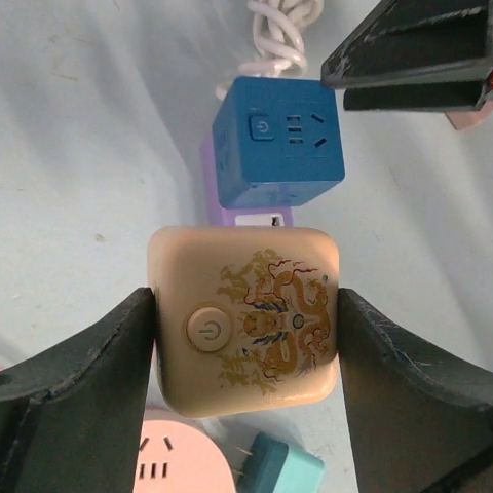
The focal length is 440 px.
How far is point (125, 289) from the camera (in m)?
0.28
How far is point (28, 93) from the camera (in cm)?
27.5
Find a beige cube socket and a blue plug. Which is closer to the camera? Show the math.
Beige cube socket: pixel (241, 279), depth ≈ 13.0 cm
Blue plug: pixel (278, 151), depth ≈ 23.2 cm
Comparison: 13.0 < 23.2
Closer: beige cube socket
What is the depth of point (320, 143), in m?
0.24
